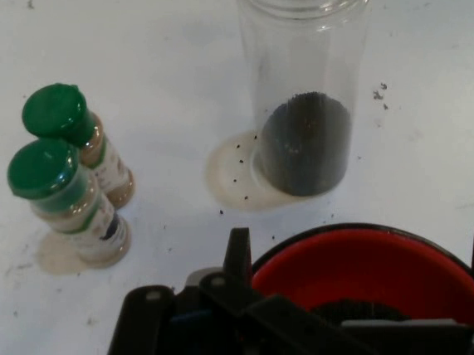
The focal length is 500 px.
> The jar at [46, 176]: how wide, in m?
Probably around 0.035 meters.
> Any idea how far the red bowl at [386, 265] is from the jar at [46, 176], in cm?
It's about 19.4 centimeters.
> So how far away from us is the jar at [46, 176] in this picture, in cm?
The depth is 26.5 centimeters.
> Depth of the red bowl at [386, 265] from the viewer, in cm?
The red bowl at [386, 265] sits about 29.2 centimeters away.
